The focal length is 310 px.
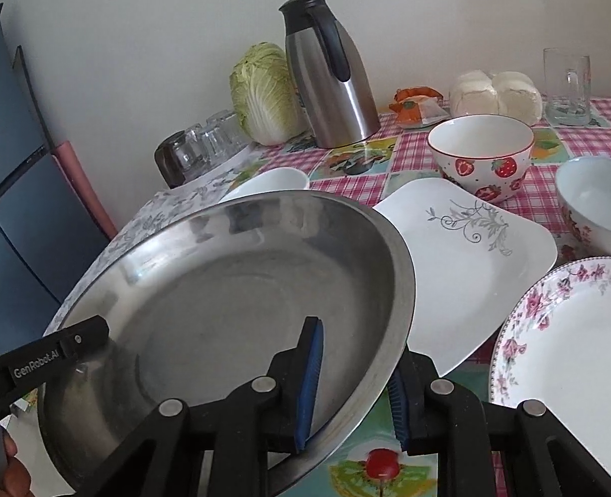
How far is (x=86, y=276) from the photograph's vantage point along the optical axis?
544mm

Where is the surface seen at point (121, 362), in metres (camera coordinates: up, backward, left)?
(-0.073, -0.165, 0.122)

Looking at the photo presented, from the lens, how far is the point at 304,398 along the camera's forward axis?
0.077m

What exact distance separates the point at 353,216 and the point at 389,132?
1.217ft

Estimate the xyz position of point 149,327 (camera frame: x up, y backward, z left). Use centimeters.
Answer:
(-5.3, -18.9, 10.8)

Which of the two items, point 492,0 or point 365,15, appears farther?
point 365,15

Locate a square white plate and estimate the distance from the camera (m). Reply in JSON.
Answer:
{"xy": [469, 263], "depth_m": 0.217}

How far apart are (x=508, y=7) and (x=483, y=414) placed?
67.4cm

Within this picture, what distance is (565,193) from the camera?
6.93 inches

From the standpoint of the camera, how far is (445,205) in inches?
10.21

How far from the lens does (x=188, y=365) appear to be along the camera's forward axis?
15.5 centimetres

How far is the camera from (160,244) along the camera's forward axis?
22.9cm

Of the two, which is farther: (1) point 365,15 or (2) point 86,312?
(1) point 365,15

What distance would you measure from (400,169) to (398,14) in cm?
38.2

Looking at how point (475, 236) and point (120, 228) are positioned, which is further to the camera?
point (120, 228)

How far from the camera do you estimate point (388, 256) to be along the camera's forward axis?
0.426ft

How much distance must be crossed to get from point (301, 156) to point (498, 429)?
517 mm

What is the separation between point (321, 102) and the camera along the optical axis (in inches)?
18.13
